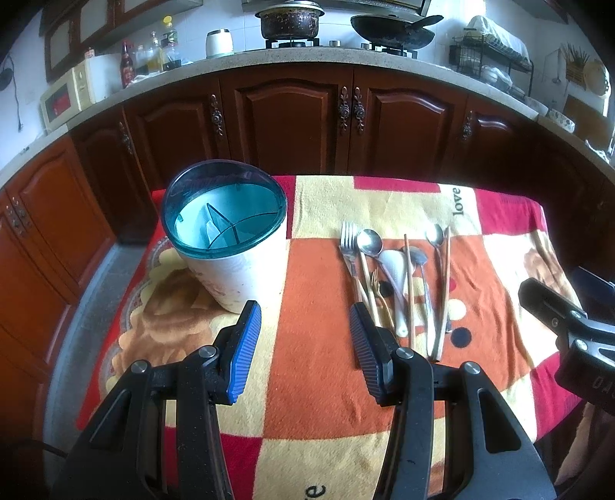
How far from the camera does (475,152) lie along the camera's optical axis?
658 mm

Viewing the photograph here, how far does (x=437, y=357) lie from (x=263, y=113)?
741 mm

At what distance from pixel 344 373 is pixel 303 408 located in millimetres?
55

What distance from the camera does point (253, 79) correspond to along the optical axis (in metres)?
0.552

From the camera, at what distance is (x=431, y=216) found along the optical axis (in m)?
0.360

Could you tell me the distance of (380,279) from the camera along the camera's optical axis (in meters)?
0.299

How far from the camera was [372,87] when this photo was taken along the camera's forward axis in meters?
0.559

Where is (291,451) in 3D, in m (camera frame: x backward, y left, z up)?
(-0.160, 0.012, -0.183)

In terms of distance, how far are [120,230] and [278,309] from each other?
1210 millimetres

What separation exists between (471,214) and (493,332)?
225 millimetres

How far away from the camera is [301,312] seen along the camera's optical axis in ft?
0.883

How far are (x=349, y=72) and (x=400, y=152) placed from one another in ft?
1.054

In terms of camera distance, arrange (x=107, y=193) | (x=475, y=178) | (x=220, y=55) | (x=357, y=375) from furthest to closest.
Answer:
(x=107, y=193) > (x=475, y=178) > (x=220, y=55) > (x=357, y=375)

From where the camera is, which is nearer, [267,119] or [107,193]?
[267,119]

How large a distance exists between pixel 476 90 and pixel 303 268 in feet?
2.652

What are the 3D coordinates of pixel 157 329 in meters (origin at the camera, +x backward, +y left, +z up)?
(-0.248, 0.185, -0.099)

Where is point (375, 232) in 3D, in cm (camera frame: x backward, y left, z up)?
(-34.5, -10.7, 3.0)

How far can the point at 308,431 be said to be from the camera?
0.572 ft

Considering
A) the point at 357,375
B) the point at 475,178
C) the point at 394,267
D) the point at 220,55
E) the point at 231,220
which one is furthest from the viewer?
the point at 475,178

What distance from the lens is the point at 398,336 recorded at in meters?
0.235

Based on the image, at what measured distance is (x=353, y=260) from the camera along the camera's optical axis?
0.320 metres

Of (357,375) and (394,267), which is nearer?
(357,375)

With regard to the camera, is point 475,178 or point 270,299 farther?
point 475,178
